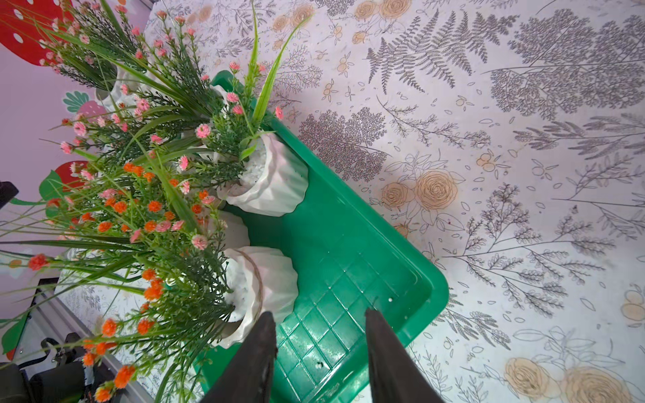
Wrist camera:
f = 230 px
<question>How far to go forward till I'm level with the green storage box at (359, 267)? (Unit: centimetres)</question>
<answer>13.1</answer>
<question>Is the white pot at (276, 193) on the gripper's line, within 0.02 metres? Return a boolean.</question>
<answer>false</answer>
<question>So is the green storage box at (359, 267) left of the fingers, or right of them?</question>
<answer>right</answer>
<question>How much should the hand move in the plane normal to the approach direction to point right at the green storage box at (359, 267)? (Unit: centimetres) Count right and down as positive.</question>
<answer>[4.4, 9.0]</answer>
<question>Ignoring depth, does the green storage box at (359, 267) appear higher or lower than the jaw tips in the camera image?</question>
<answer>higher</answer>
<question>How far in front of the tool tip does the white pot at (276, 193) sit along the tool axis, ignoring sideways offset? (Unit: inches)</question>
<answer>6.3</answer>
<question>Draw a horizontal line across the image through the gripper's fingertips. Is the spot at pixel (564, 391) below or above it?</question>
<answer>below</answer>
